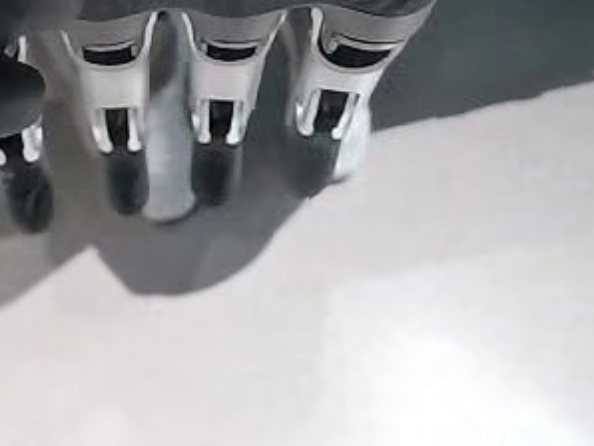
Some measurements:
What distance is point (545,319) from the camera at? Approx. 63.1cm.
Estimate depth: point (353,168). Approx. 73.5cm.
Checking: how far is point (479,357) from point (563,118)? Approx. 30.5cm.
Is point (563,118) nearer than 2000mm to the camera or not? Yes.
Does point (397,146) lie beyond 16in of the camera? Yes.
